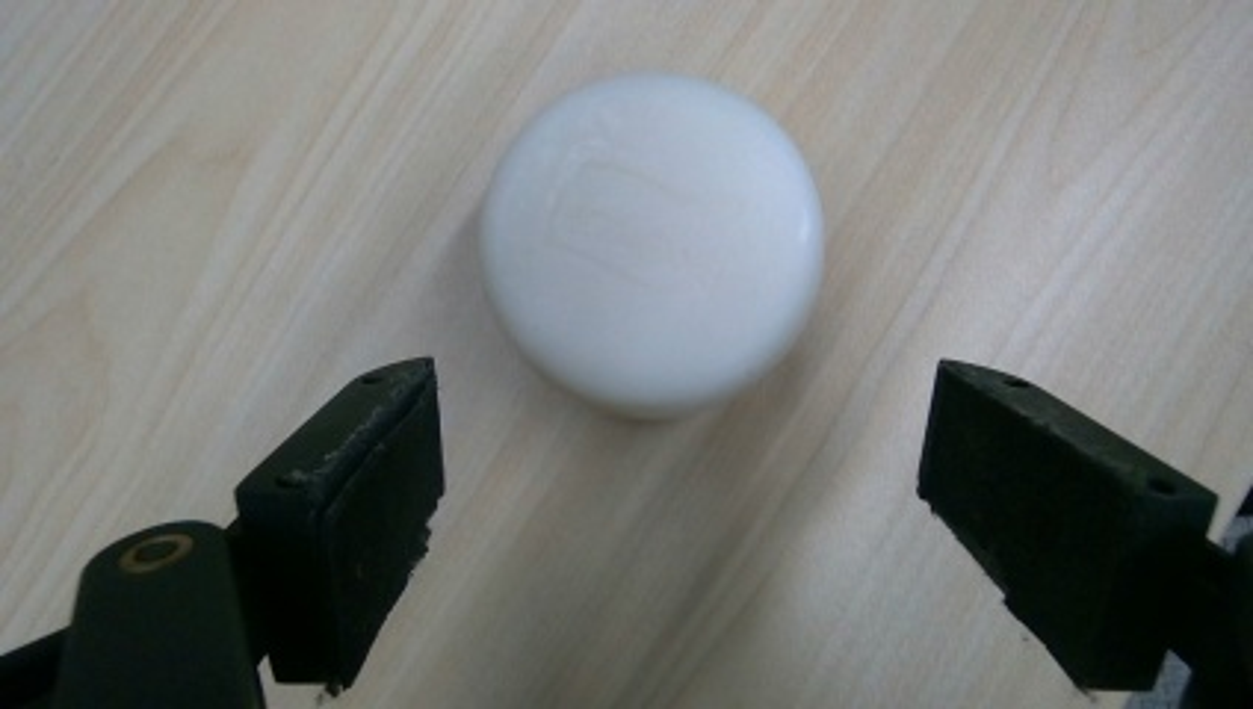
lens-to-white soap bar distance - 113 mm
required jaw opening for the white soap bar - 62 mm
